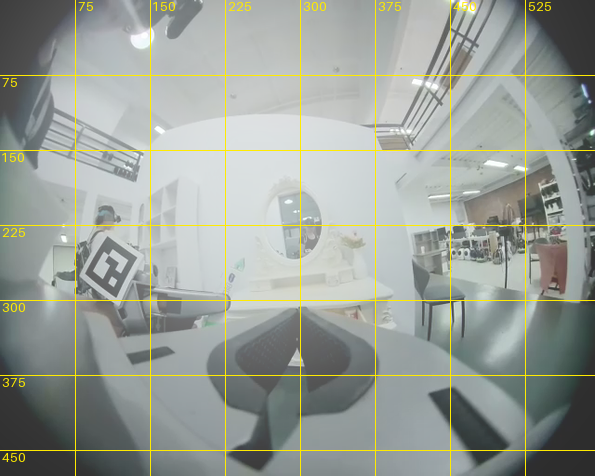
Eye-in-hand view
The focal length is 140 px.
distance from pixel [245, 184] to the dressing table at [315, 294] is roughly one hundred six centimetres
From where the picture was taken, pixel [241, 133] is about one hundred twenty-five centimetres away.
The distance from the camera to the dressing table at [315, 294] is seventy-one centimetres.
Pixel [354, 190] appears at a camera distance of one hundred centimetres.
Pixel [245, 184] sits one hundred sixteen centimetres from the camera.
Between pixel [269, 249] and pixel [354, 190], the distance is eighty centimetres.
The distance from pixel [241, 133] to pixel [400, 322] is two hundred thirty-three centimetres.
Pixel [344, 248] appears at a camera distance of ninety-six centimetres.
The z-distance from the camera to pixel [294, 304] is sixty-one centimetres.
